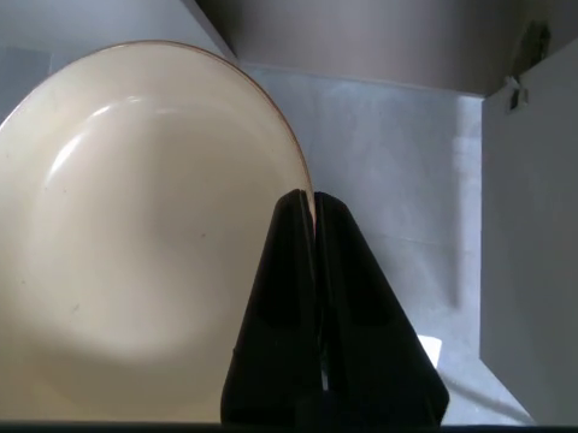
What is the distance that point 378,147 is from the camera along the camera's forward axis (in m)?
0.74

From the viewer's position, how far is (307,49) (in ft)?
2.07

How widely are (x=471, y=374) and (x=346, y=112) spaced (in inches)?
22.55

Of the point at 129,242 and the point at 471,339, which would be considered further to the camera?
the point at 471,339

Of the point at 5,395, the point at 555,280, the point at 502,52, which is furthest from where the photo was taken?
the point at 502,52

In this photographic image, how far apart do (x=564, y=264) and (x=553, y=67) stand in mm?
209

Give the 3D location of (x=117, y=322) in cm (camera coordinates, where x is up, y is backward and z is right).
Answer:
(-4.2, -15.3, -6.7)

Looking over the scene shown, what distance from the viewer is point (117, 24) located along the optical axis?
0.52 m

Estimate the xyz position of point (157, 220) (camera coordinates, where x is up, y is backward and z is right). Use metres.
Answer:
(-0.002, -0.161, -0.054)

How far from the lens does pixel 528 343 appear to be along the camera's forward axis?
445 millimetres

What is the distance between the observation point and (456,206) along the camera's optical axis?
74.0 centimetres

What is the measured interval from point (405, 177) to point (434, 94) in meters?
0.16

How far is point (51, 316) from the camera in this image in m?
0.15

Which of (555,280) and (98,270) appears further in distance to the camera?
(555,280)

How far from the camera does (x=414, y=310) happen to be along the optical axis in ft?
2.58

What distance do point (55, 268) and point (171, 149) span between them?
66 millimetres

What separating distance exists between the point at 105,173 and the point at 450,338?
0.78 m

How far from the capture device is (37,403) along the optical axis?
0.14 meters

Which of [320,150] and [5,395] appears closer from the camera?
[5,395]

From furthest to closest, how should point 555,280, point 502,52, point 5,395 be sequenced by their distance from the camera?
point 502,52 → point 555,280 → point 5,395

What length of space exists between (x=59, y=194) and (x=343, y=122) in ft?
2.10

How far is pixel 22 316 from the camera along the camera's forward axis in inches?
5.85

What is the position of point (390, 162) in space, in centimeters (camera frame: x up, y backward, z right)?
(10.0, -74.3, 19.0)
